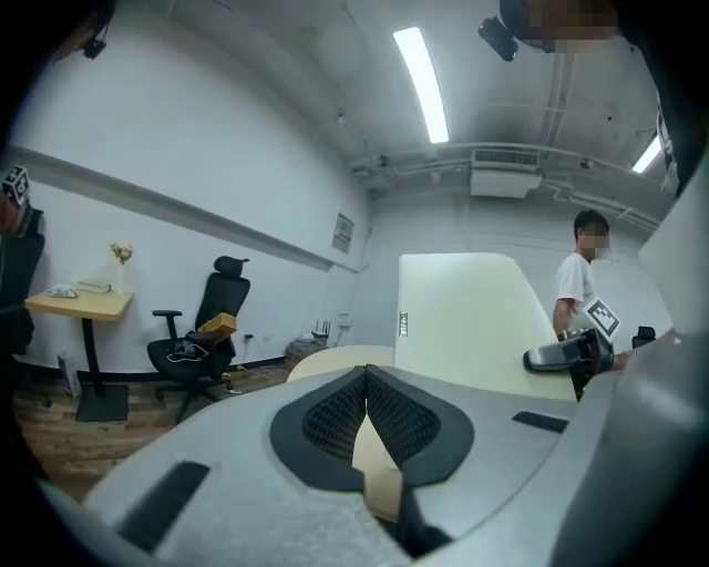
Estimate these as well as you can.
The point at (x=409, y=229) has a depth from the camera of 270.4 centimetres.
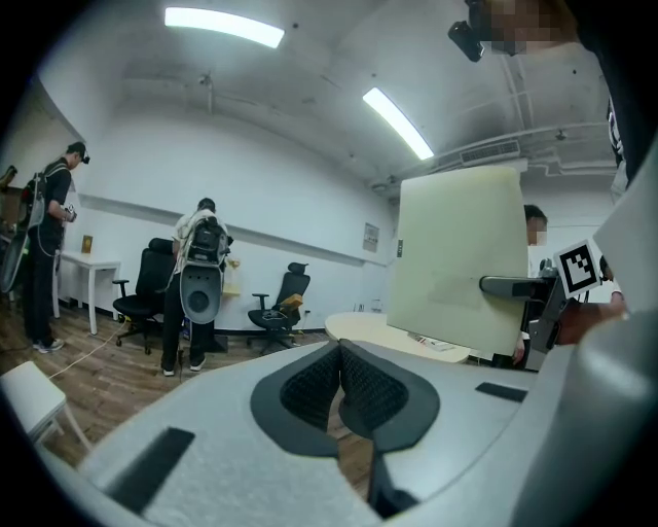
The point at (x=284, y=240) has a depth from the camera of 224.0 centimetres.
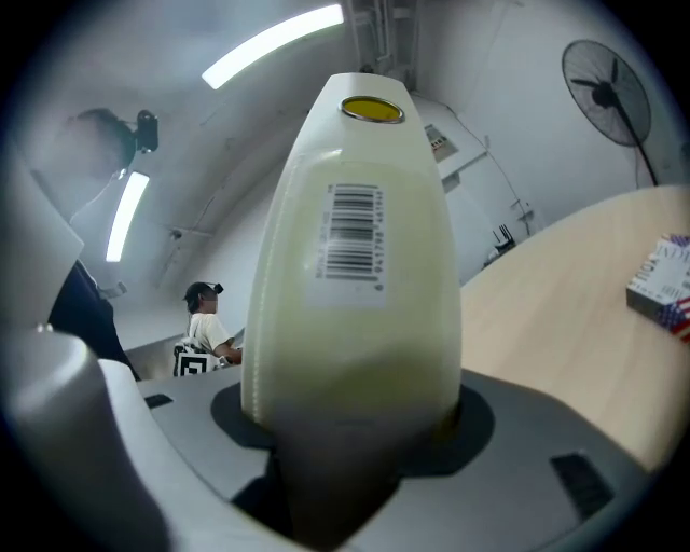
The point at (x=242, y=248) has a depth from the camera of 209.0 centimetres.
